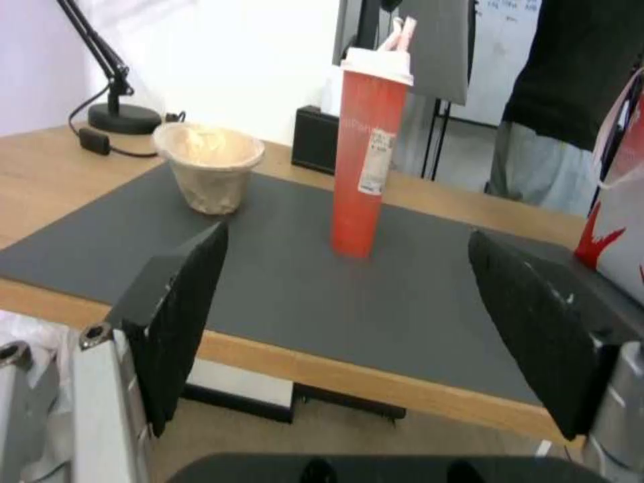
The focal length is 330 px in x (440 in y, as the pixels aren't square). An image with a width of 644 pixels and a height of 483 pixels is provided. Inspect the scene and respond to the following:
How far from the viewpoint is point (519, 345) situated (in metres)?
0.102

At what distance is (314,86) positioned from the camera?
0.861 metres

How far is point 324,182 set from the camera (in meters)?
0.684

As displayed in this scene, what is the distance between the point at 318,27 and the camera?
824 millimetres

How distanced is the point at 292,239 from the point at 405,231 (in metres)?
0.205

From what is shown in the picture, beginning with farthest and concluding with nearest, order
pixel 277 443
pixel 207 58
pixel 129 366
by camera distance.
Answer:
1. pixel 277 443
2. pixel 207 58
3. pixel 129 366

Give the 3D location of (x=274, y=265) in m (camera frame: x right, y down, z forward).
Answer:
(-0.054, 0.019, 0.376)

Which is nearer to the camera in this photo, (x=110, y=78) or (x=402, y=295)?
(x=402, y=295)

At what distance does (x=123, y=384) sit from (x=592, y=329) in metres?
0.108

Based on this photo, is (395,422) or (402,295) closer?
(402,295)

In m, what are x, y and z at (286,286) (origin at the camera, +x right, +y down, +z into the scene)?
(-0.037, 0.035, 0.348)

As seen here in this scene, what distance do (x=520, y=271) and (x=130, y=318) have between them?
11.1cm

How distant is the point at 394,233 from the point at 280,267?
0.225 meters

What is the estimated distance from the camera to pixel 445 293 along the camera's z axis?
0.398 metres

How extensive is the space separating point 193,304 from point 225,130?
491 millimetres

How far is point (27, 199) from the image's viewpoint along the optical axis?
0.391 metres

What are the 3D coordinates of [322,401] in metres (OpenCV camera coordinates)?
(0.002, 0.492, 1.349)

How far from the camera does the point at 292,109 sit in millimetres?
880

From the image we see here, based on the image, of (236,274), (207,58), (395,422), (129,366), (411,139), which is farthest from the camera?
(411,139)

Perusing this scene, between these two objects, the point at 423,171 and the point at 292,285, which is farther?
the point at 423,171

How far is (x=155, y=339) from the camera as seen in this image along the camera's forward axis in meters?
0.080

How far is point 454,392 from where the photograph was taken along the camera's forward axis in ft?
0.902

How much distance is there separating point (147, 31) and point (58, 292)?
77.4 cm
